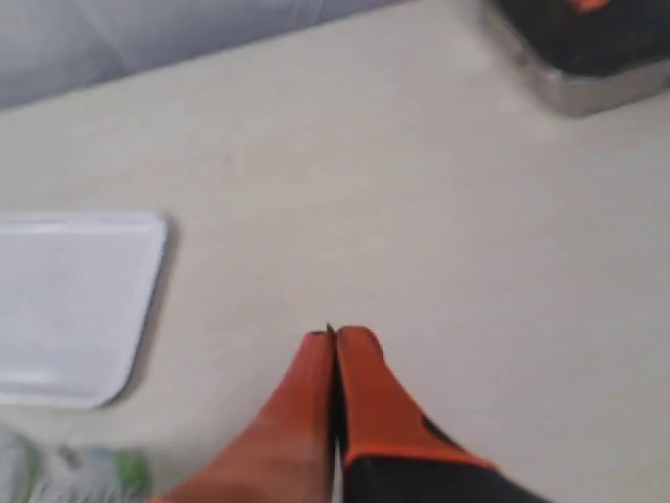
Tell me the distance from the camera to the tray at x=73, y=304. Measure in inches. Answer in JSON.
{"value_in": 18.9}
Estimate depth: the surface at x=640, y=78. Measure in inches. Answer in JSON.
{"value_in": 19.1}
